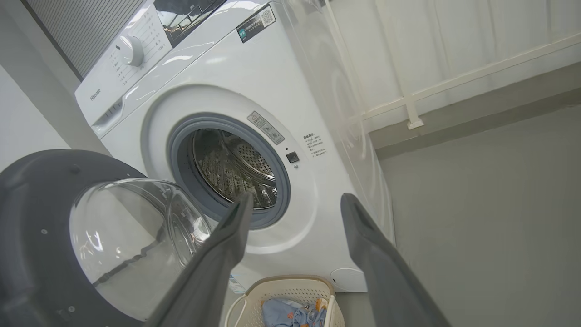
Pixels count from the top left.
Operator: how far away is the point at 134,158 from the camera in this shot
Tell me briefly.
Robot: Roughly 22.8in from the viewpoint.
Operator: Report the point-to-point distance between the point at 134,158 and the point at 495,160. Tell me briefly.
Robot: Around 46.6in.
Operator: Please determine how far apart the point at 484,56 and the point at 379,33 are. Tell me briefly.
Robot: ~18.5in
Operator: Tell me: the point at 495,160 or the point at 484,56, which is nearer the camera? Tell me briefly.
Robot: The point at 495,160 sits closer.
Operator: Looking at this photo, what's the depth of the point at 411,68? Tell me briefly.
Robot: 41.2in, roughly.
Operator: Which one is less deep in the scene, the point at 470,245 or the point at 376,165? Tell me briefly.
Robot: The point at 470,245 is nearer.
